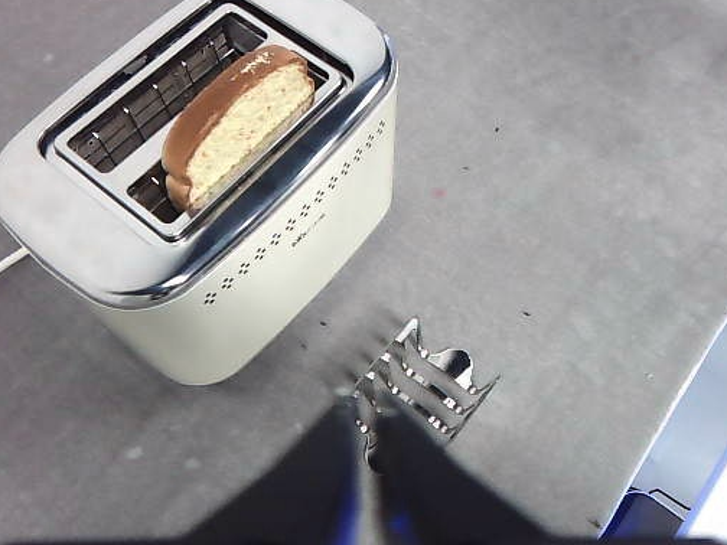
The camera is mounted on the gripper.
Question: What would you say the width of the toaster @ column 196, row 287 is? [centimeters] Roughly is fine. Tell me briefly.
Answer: The toaster @ column 196, row 287: about 25 cm.

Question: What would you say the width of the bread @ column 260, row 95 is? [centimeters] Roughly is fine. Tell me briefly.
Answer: The bread @ column 260, row 95: about 5 cm.

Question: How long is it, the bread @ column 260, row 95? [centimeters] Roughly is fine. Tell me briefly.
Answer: Around 11 cm, longest side.

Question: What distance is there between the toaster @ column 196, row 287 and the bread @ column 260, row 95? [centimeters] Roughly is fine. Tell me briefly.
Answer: Around 12 cm.

